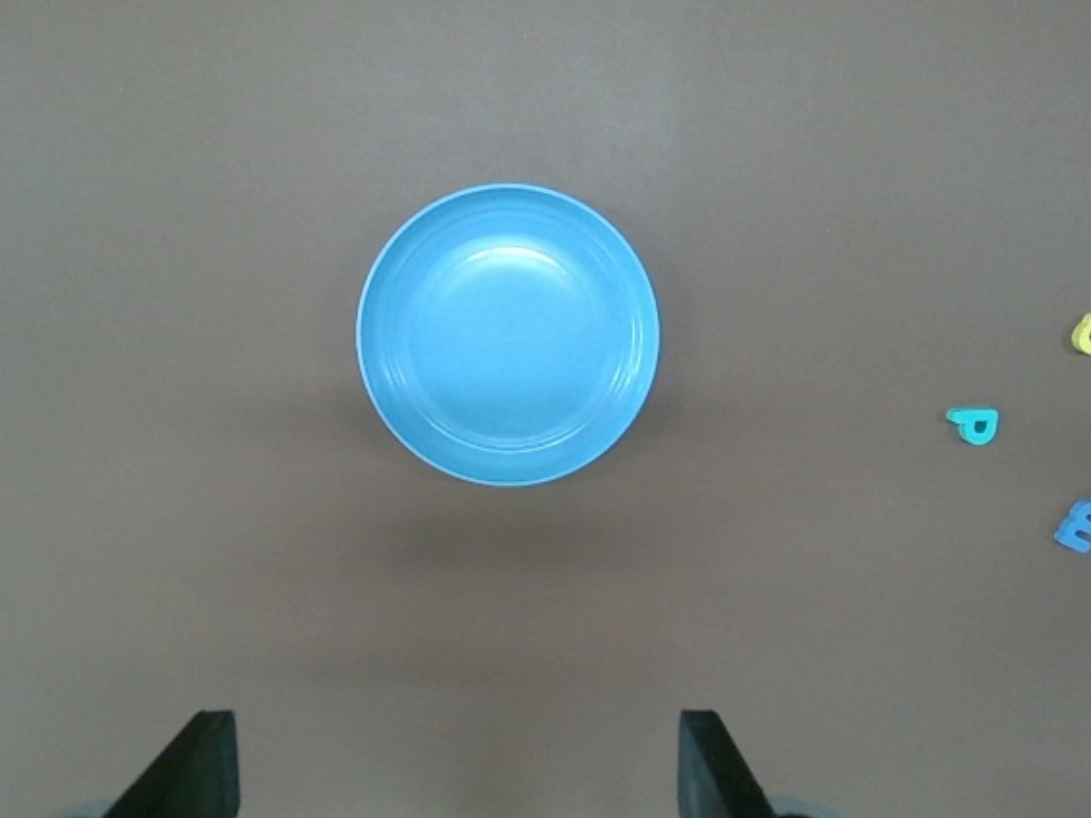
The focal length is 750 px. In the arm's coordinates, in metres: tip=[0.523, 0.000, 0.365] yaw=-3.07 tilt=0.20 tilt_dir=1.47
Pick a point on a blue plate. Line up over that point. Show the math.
Blue plate: at (507, 337)
Spot straight below the gripper: (509, 381)
Offset right in the image: about -0.001 m
Offset up in the image: about 0.030 m
Image right, in the arm's axes = (cos(yaw), sin(yaw)) = (cos(-3.07), sin(-3.07)) = (-0.997, -0.072)
Image up, in the arm's axes = (-sin(yaw), cos(yaw)) = (0.072, -0.997)
Move = offset right * image right + offset up * image up = -0.001 * (-0.997, -0.072) + 0.030 * (0.072, -0.997) = (0.003, -0.030) m
New position = tip + move = (0.523, 0.000) + (0.003, -0.030) = (0.526, -0.030) m
Length of the move = sqrt(0.003^2 + (-0.030)^2) = 0.030 m
Lined up already (within 0.02 m)? 0.030 >= 0.02, so no
